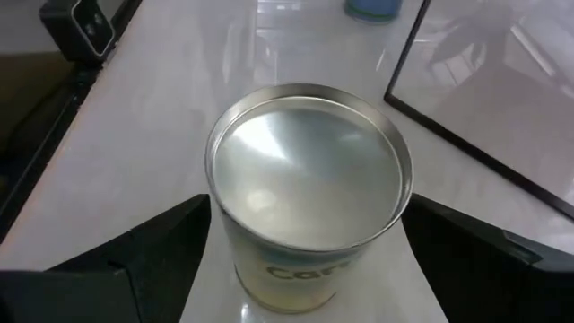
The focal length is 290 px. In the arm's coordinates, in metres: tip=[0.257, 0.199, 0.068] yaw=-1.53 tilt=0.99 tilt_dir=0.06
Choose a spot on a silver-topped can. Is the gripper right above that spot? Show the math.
Silver-topped can: pixel (308, 202)
Where the gripper would land: (312, 211)
Error right in the image ≈ -0.001 m
Error up in the image ≈ -0.002 m
Image right, in the arm's axes = (cos(yaw), sin(yaw)) = (cos(-1.53), sin(-1.53)) = (0.041, -0.999)
Image up, in the arm's axes = (-sin(yaw), cos(yaw)) = (0.999, 0.041)
Move = error right × image right + error up × image up = -0.001 × (0.041, -0.999) + (-0.002) × (0.999, 0.041) = (-0.002, 0.001) m
Goal = tip + move = (0.257, 0.199) + (-0.002, 0.001) = (0.255, 0.200) m
Distance to move = √((-0.002)² + 0.001²) = 0.002 m
Lined up (within 0.02 m)? 0.002 < 0.02, so yes
